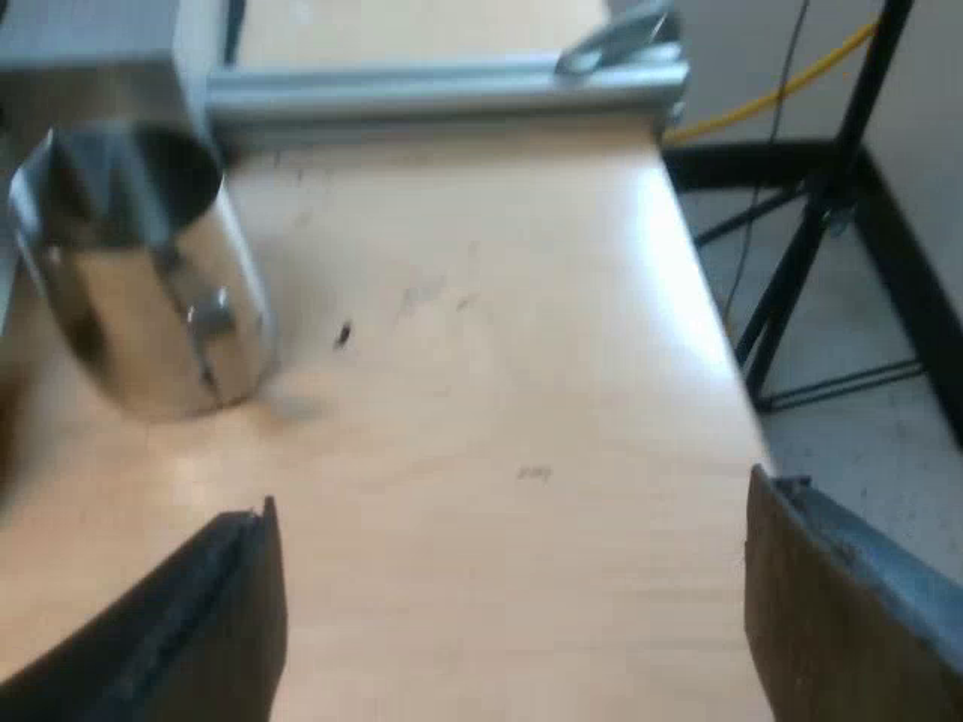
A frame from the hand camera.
Operator: Longest side of the metal holder — how long?
1) 11.2 centimeters
2) 6.8 centimeters
Robot: 1
Operator: How far off is the worktop from whoever took this picture?
1) 9.0 centimeters
2) 24.0 centimeters
3) 14.7 centimeters
4) 39.4 centimeters
Robot: 4
Operator: Please estimate how far the worktop at pixel (497, 346) lies from the metal holder at pixel (143, 286).
1) 14.7 centimeters
2) 27.1 centimeters
Robot: 1
Operator: Compute the depth of the metal holder in camera coordinates.
1) 45.8 centimeters
2) 30.8 centimeters
Robot: 2
Operator: Hey, how wide's the metal holder?
1) 7.1 centimeters
2) 3.7 centimeters
Robot: 1
